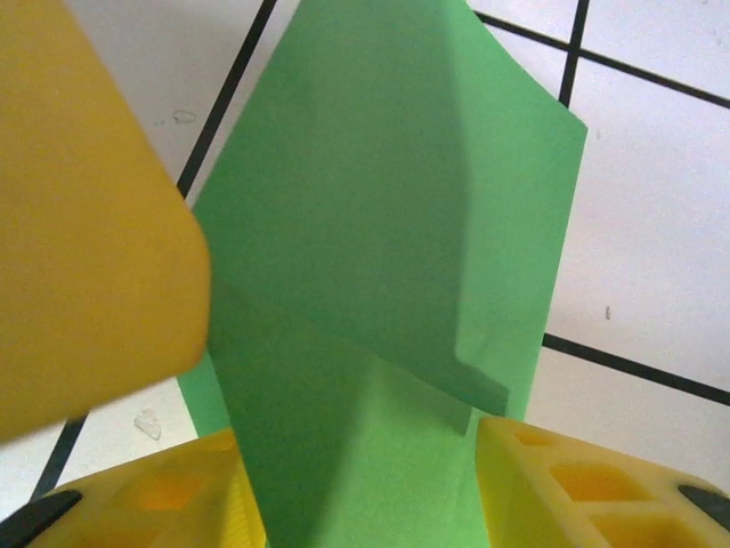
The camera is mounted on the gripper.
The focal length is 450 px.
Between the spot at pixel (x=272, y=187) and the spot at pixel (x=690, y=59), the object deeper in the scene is the spot at pixel (x=690, y=59).
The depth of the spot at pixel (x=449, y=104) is 0.138 m.
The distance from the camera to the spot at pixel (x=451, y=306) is 0.123 m.
